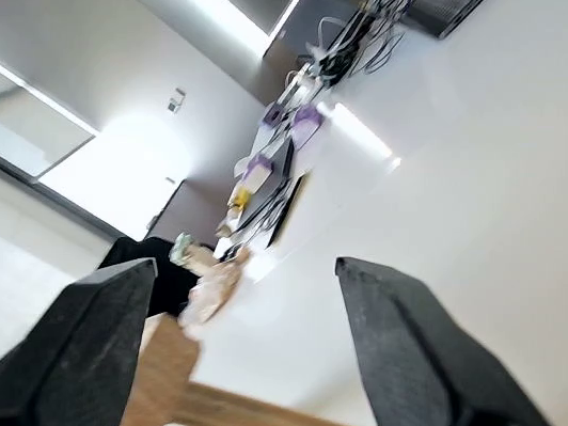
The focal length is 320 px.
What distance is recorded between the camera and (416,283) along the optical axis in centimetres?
7.6

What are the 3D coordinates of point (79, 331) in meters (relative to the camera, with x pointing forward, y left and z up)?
(0.057, 0.039, -0.023)

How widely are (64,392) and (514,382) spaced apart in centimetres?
7.8

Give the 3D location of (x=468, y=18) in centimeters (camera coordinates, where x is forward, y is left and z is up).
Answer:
(52.2, -26.5, 27.8)

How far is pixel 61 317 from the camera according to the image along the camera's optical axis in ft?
0.192

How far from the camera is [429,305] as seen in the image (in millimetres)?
69

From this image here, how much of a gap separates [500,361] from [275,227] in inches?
26.38

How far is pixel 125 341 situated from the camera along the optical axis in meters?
0.074

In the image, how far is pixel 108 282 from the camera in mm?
70

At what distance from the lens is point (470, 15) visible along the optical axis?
20.70 inches

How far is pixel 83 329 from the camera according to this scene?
58 mm

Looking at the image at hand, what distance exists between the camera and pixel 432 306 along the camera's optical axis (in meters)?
0.069

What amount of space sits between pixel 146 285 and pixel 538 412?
8.9 cm

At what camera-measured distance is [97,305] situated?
0.064 metres

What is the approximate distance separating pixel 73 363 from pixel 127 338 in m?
0.020

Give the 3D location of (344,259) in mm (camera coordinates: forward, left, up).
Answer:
(101, -18, -15)
